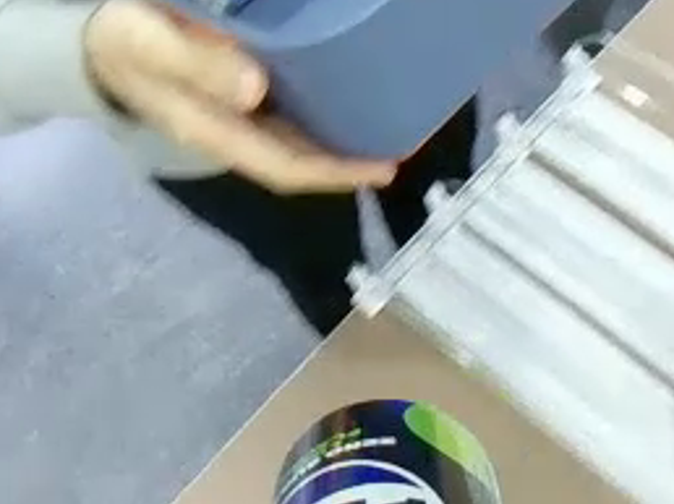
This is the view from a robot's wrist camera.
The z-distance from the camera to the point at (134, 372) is 68.0 in.
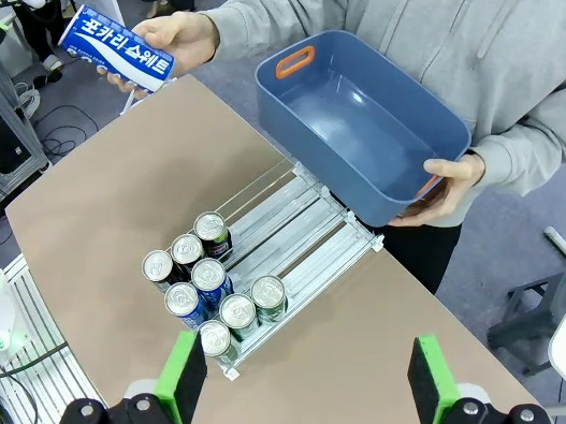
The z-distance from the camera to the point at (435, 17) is 19.2 in.
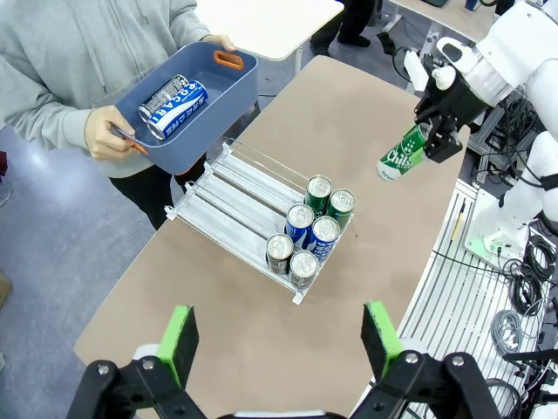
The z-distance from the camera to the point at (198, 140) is 22.2 in.
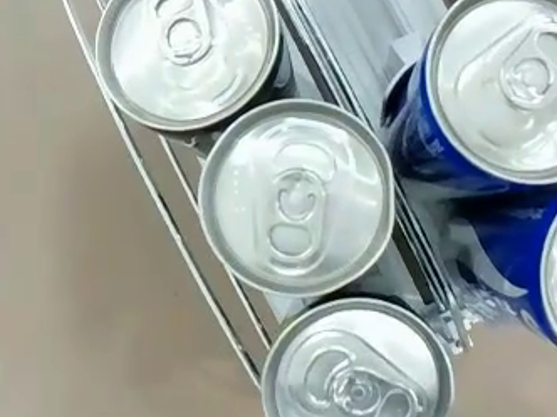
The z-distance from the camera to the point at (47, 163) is 11.7 in.
